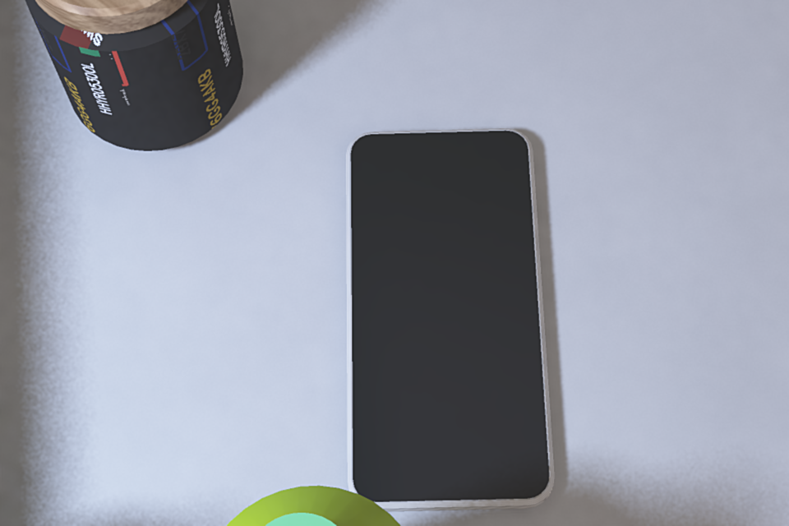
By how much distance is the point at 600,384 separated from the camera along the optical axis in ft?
1.793

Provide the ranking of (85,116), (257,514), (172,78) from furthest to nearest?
(85,116)
(172,78)
(257,514)

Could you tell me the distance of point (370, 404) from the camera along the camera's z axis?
1.760ft

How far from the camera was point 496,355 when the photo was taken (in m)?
0.544

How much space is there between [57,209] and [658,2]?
10.71 inches

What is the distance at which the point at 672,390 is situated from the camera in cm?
54.5

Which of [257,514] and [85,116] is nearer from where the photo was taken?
[257,514]

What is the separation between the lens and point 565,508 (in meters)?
0.527

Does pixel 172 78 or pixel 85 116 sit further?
pixel 85 116

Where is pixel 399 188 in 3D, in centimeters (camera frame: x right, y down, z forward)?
(0.2, -3.0, 57.4)

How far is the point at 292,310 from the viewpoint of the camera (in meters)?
0.562

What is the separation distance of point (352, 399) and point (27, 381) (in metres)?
0.128

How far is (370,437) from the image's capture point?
20.91 inches

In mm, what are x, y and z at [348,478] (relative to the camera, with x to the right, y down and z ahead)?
(-17, 80, 526)

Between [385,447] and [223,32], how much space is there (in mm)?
173

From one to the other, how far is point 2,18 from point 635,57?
0.906 feet

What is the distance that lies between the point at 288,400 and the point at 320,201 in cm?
8.6

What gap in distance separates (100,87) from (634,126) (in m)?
0.219

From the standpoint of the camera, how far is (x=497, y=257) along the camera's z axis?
560 millimetres

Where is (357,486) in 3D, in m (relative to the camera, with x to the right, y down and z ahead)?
(-0.014, 0.082, 0.524)

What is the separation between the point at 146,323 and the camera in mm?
561

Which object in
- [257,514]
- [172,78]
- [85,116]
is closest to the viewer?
[257,514]
